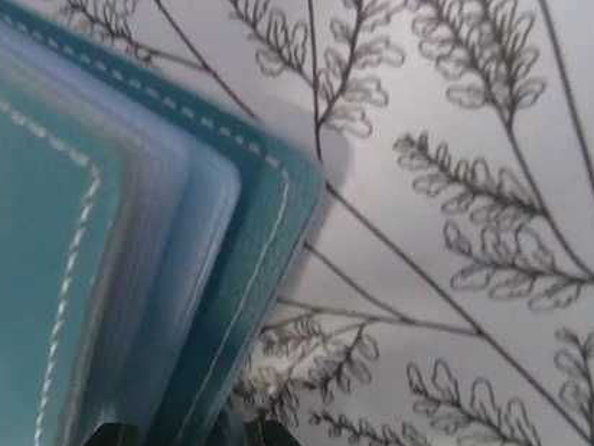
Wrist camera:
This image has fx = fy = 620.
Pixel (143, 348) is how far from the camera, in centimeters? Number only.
8.5
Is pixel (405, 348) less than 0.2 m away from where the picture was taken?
yes
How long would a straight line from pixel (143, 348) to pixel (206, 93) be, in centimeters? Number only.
3.6
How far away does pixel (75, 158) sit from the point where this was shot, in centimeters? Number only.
6.5
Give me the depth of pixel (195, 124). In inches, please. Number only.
3.2
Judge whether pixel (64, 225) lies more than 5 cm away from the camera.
yes
